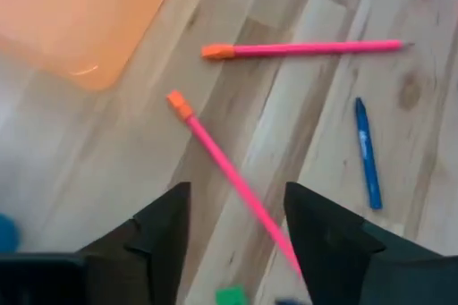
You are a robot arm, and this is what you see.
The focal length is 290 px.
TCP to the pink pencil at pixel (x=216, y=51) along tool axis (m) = 0.146
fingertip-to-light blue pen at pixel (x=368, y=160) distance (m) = 0.152
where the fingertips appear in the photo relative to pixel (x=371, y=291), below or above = above
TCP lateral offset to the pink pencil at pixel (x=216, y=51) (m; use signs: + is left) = 0.011
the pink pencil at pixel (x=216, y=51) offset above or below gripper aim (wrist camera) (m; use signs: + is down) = -0.048
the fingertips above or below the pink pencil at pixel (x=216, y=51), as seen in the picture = below
